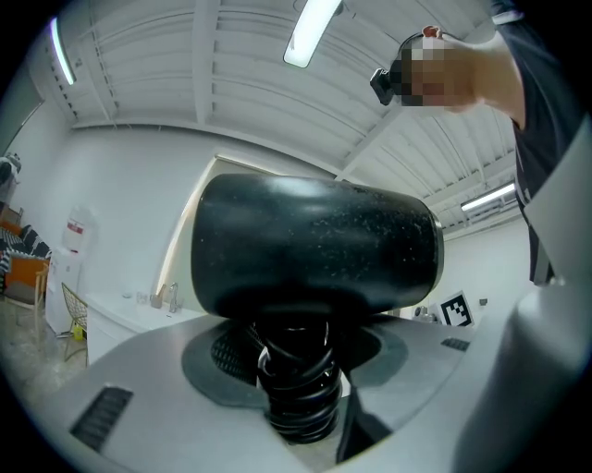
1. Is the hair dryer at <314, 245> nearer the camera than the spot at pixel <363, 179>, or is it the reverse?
the hair dryer at <314, 245>
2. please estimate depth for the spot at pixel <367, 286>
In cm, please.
Estimated at 6.4 centimetres.
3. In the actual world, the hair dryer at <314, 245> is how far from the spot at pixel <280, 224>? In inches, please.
0.7 inches or so.
